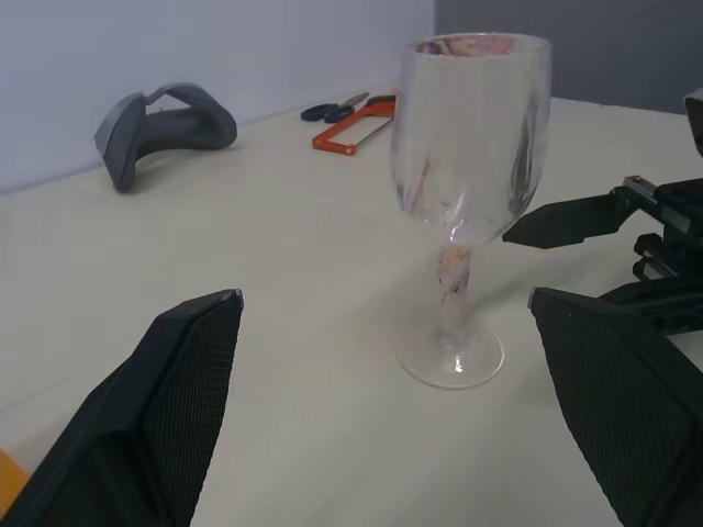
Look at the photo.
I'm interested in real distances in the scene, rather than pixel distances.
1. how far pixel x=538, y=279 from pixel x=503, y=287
around 2.7 cm
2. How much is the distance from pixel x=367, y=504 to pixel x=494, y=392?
around 9.1 cm
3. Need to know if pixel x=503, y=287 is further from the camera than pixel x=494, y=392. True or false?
true
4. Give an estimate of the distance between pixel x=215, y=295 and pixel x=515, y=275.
around 26.9 cm
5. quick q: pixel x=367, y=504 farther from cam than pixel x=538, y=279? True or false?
false
